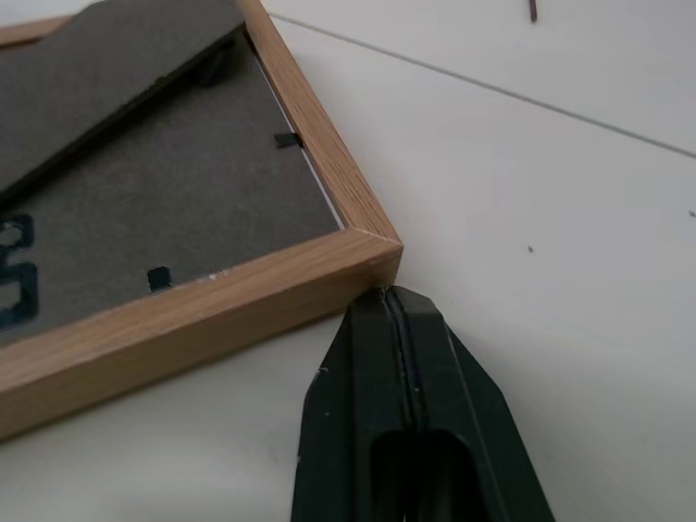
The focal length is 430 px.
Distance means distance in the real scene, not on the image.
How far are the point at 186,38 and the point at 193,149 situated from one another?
0.037 meters

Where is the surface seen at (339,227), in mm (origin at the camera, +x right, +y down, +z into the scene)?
(-1, -7, 94)

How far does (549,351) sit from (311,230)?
0.199ft

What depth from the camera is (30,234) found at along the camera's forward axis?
101mm

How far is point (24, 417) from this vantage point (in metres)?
0.083

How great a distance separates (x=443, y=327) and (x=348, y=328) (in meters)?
0.016

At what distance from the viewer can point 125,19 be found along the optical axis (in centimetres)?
13.5

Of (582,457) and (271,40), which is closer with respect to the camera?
(582,457)

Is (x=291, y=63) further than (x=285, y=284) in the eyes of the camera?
Yes

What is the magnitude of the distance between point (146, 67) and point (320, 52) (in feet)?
0.223

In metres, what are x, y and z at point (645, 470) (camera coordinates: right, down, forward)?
(0.060, 0.042, 0.084)

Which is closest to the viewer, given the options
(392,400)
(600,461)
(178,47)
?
(392,400)

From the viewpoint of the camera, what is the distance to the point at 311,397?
0.065m

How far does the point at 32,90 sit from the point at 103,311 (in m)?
0.081

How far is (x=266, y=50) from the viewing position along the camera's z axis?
0.127m

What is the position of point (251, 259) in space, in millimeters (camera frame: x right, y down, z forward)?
(-19, 0, 91)

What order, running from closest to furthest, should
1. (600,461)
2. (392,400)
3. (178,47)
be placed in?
(392,400) → (600,461) → (178,47)

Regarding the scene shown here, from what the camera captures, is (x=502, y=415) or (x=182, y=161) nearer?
(x=502, y=415)

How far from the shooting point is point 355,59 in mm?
159

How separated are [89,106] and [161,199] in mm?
36

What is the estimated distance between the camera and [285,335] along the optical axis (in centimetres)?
9.3

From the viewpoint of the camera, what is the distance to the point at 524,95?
5.85 inches

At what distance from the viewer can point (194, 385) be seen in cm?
9.0
